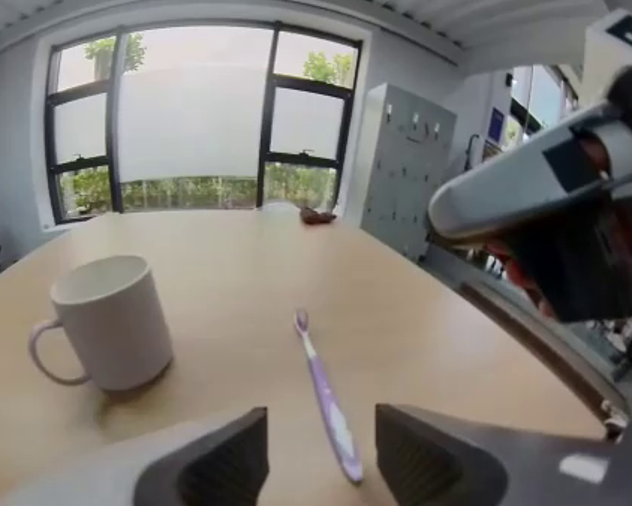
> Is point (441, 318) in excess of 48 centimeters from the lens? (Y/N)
N
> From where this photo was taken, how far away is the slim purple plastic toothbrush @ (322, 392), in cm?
The distance from the camera to the slim purple plastic toothbrush @ (322, 392) is 16 centimeters.
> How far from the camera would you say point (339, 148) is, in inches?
The estimated depth of point (339, 148) from the camera is 101 inches.
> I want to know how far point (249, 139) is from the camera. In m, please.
Looking through the camera, point (249, 139) is about 2.29 meters away.
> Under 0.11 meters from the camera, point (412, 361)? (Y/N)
N
